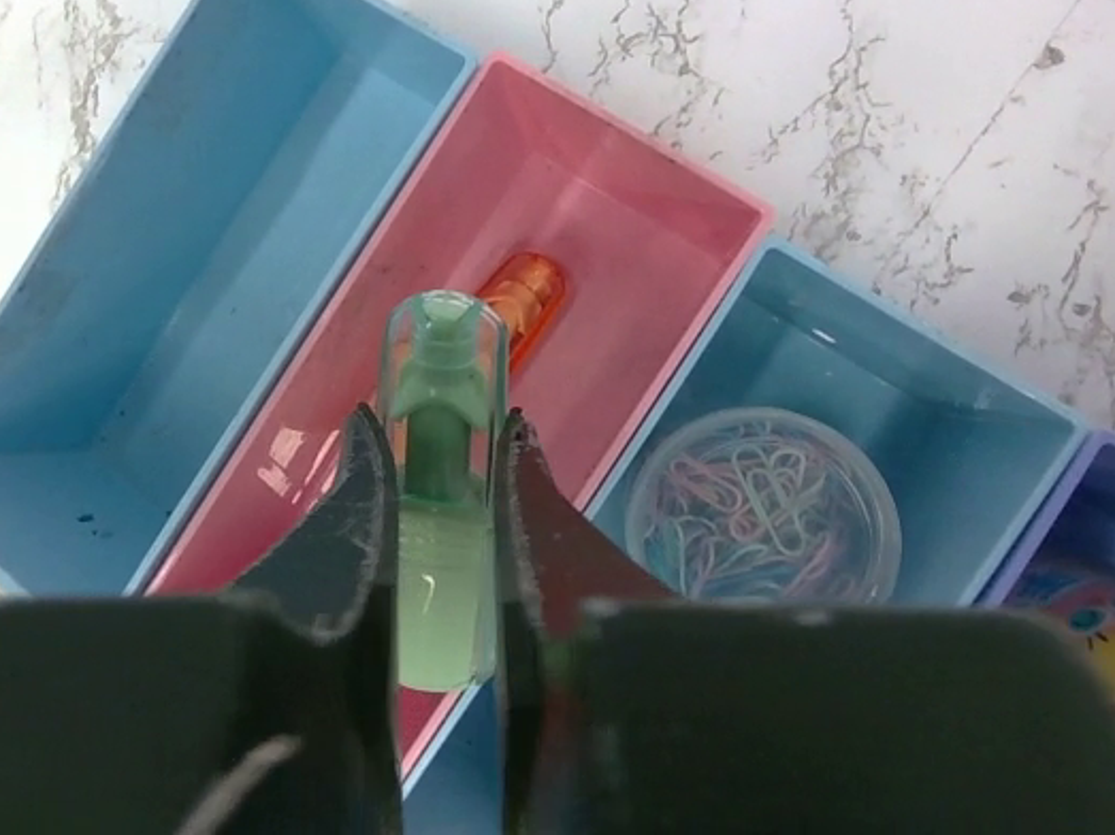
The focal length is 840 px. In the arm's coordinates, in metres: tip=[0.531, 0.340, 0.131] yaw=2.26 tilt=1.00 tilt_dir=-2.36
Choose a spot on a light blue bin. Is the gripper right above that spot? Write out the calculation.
Light blue bin: at (293, 99)
Spot straight below the gripper: (456, 441)
Gap right in the picture ≈ -0.067 m
Gap up in the picture ≈ 0.107 m
Picture right, in the arm's axes = (cos(yaw), sin(yaw)) = (cos(2.26), sin(2.26)) = (-0.636, 0.772)
Picture up, in the arm's axes = (-sin(yaw), cos(yaw)) = (-0.772, -0.636)
Move = gap right × picture right + gap up × picture up = -0.067 × (-0.636, 0.772) + 0.107 × (-0.772, -0.636) = (-0.040, -0.120) m
Target = tip + move = (0.531, 0.340) + (-0.040, -0.120) = (0.491, 0.220) m
Length of the move = √((-0.040)² + (-0.120)²) = 0.126 m
Lined up (within 0.02 m)? 0.126 ≥ 0.02, so no
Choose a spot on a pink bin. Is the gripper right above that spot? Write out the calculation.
Pink bin: at (529, 169)
Spot straight below the gripper: (456, 441)
Gap right in the picture ≈ 0.008 m
Gap up in the picture ≈ 0.082 m
Picture right, in the arm's axes = (cos(yaw), sin(yaw)) = (cos(2.26), sin(2.26)) = (-0.636, 0.772)
Picture up, in the arm's axes = (-sin(yaw), cos(yaw)) = (-0.772, -0.636)
Move = gap right × picture right + gap up × picture up = 0.008 × (-0.636, 0.772) + 0.082 × (-0.772, -0.636) = (-0.068, -0.046) m
Target = tip + move = (0.531, 0.340) + (-0.068, -0.046) = (0.463, 0.294) m
Length of the move = √((-0.068)² + (-0.046)²) = 0.082 m
Lined up (within 0.02 m)? 0.082 ≥ 0.02, so no
